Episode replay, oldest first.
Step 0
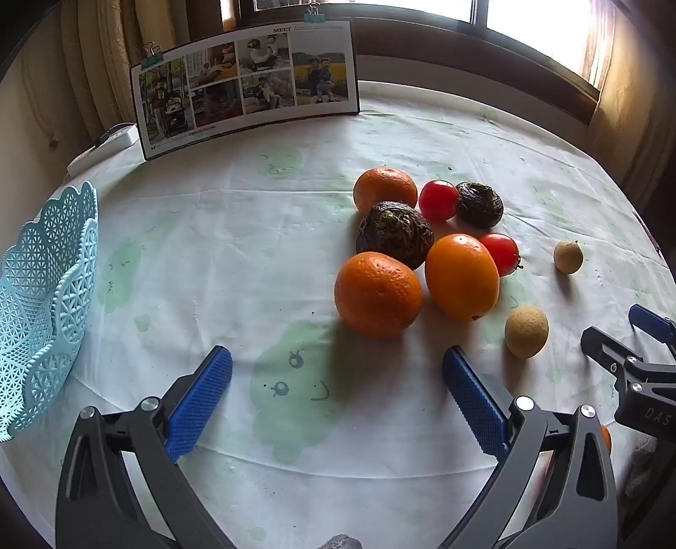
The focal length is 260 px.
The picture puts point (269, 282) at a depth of 14 cm.
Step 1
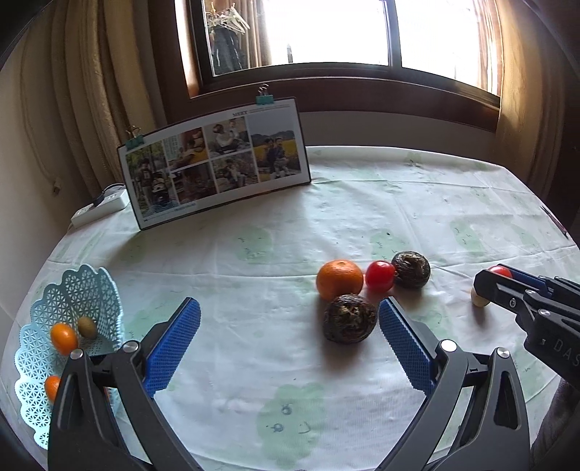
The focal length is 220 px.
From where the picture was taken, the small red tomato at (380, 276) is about 18 cm away.
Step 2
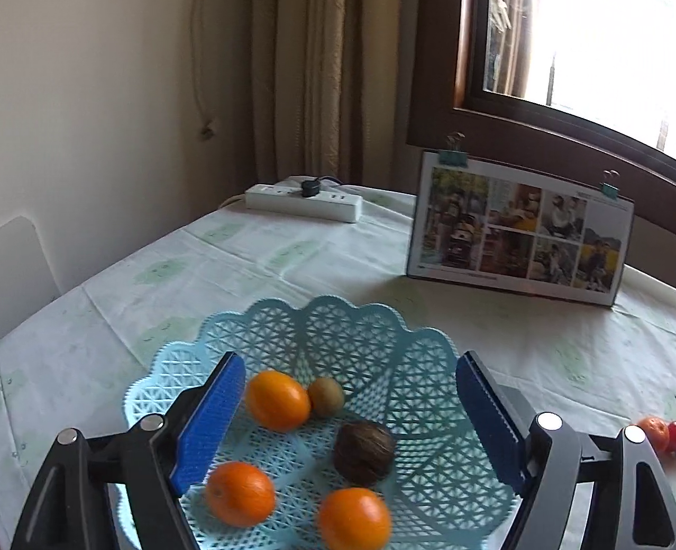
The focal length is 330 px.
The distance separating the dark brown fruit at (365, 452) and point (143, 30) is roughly 80 cm.
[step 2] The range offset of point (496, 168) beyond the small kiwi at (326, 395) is 11 cm.
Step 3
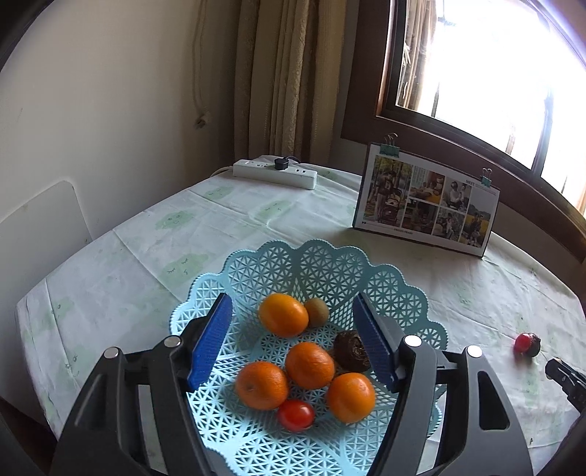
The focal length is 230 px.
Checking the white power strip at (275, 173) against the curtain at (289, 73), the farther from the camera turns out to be the curtain.
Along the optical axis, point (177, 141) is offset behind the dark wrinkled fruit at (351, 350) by 45 cm.
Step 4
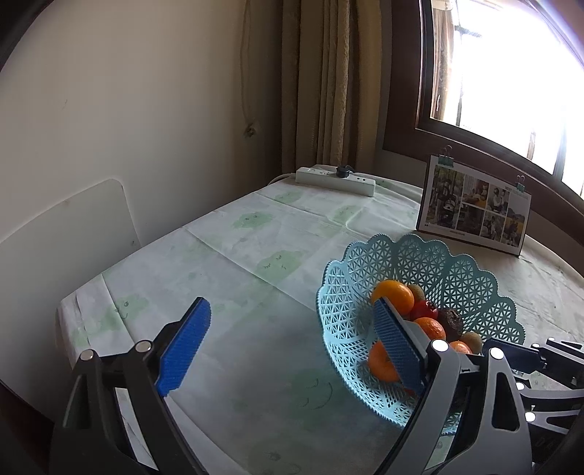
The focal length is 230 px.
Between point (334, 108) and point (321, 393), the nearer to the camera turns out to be point (321, 393).
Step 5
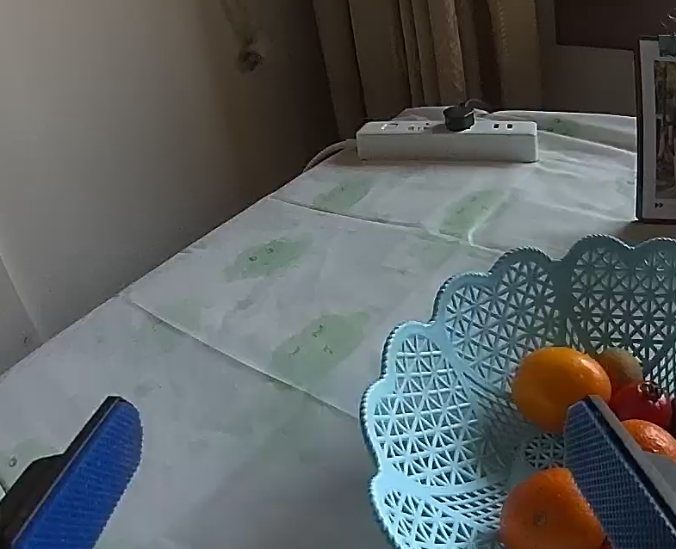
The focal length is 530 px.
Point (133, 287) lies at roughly 39 cm from the camera.
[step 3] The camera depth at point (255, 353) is 18 cm.
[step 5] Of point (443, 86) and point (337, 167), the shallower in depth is point (337, 167).
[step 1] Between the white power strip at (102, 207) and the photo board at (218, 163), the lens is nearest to the photo board.
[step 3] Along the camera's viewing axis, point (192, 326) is 8 cm out.
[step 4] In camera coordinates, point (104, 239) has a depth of 44 cm.
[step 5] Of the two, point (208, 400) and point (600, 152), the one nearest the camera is point (208, 400).
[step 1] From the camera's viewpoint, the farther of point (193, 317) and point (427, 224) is point (427, 224).
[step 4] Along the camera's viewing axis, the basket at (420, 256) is 23 cm out.
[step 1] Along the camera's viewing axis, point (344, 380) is 13 cm out.
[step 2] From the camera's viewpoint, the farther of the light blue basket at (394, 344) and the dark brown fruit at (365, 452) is the light blue basket.
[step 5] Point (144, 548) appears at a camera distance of 20 cm.
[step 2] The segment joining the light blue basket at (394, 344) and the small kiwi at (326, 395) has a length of 6 cm.
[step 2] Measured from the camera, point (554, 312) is 31 cm away.
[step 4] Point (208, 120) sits 58 cm from the camera.
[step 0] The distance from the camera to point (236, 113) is 26 cm.
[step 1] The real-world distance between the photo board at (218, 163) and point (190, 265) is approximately 16 cm.
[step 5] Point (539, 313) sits 25 cm from the camera.
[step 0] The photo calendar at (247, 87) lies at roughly 24 cm from the camera.
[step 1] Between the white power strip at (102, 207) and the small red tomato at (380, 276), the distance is 53 cm.
